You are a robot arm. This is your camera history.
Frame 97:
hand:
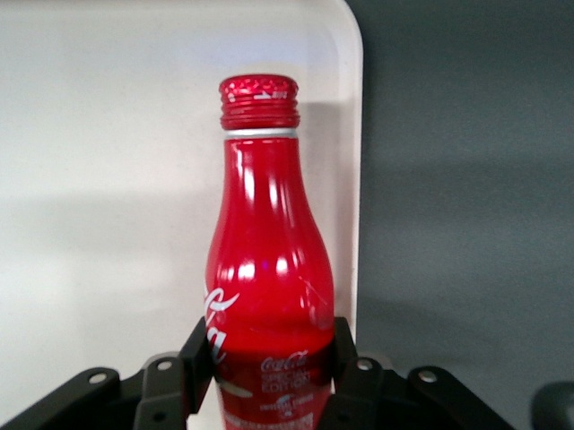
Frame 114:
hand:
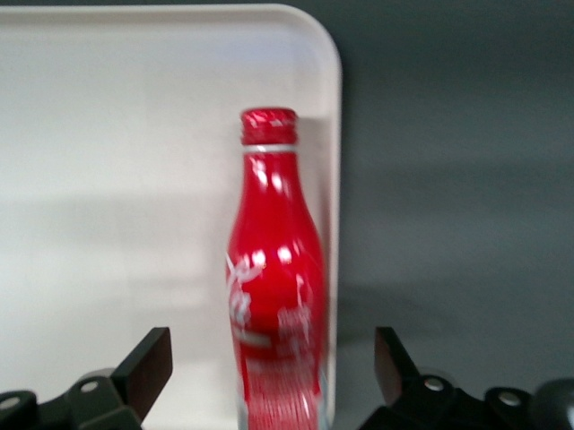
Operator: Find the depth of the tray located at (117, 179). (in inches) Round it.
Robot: ~8 in
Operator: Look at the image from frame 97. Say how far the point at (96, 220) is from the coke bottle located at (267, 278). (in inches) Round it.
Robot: ~4 in
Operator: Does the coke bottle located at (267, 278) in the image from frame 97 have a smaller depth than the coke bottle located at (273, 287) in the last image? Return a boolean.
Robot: True
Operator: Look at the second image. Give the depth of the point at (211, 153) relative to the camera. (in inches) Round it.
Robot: ~8 in
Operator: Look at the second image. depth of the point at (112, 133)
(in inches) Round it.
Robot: ~8 in
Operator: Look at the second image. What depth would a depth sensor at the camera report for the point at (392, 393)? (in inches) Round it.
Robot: ~4 in
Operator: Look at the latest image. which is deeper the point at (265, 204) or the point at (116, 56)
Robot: The point at (116, 56)
